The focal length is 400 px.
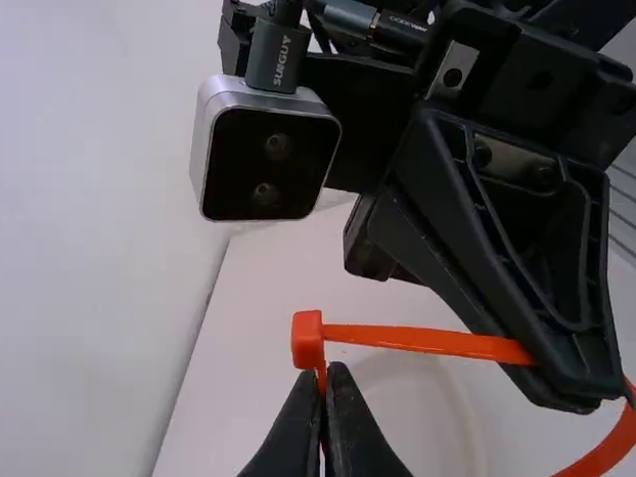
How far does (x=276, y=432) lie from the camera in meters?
0.063

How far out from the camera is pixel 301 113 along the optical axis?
0.389ft

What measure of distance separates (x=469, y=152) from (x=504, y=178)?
0.022 meters

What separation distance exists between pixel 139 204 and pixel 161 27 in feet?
1.175

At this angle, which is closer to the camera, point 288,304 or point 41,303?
point 41,303

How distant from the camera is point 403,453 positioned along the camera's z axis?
0.417 meters

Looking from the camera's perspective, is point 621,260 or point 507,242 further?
point 621,260

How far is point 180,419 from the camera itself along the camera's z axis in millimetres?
565

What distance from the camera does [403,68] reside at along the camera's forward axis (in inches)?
5.37

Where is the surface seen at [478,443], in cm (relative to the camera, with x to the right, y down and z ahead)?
(16.2, 20.8, 39.9)

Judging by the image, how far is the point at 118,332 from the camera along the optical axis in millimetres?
545

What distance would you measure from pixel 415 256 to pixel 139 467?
21.37 inches

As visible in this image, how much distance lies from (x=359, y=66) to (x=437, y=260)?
2.72 inches

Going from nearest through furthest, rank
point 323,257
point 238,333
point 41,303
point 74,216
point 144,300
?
point 41,303 < point 74,216 < point 144,300 < point 238,333 < point 323,257

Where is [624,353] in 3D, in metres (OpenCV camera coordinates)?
(0.339, 0.127, 0.432)

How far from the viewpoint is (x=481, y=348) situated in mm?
87

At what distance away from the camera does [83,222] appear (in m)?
0.548

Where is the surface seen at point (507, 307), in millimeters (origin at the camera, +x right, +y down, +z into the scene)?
(43, 15, 89)

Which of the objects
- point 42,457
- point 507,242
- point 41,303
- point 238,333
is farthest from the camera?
point 238,333

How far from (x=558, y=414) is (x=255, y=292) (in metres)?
0.533

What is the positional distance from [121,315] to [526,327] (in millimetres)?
583

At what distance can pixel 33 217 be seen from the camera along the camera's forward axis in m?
0.472

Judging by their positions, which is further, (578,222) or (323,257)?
(323,257)
